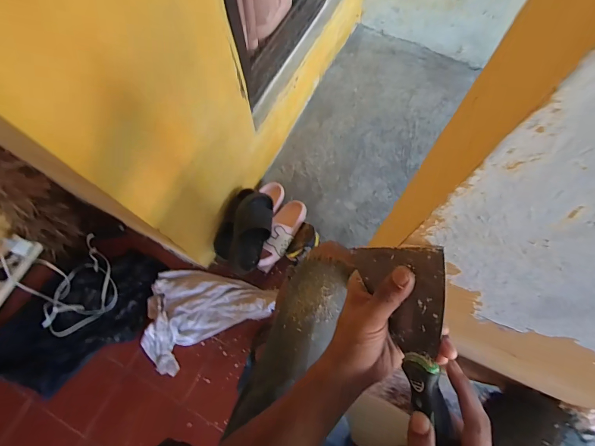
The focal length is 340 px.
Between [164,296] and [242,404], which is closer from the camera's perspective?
[242,404]

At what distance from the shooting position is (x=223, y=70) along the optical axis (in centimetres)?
70.5

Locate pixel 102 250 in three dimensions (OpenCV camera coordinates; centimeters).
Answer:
(-65.6, 9.2, 115.3)

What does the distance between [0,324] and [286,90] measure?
1181mm

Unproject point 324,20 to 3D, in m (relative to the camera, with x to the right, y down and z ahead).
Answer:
(0.091, -0.687, 1.158)

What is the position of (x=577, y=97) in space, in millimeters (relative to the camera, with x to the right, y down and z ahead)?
(81, -37, 100)

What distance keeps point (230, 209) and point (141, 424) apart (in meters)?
0.71

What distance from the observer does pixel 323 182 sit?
1.23 m

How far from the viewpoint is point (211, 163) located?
85.6 centimetres

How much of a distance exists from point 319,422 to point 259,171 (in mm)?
910

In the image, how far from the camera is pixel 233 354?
3.464 ft

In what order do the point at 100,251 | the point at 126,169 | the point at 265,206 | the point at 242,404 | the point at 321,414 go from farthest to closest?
1. the point at 100,251
2. the point at 265,206
3. the point at 126,169
4. the point at 242,404
5. the point at 321,414

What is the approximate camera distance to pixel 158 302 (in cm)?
106.3

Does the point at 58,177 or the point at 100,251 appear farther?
the point at 100,251

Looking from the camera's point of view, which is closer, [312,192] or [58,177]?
[58,177]

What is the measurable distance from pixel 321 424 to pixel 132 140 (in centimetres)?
52.8

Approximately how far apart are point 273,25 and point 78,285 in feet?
3.34

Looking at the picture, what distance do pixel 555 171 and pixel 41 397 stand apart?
53.51 inches

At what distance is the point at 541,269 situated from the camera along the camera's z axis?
194 mm

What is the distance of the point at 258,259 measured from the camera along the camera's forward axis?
100.3 cm

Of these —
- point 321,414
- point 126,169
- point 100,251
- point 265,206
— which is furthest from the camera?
point 100,251

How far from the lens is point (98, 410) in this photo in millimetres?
1042

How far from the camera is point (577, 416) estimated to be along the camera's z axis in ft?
1.61
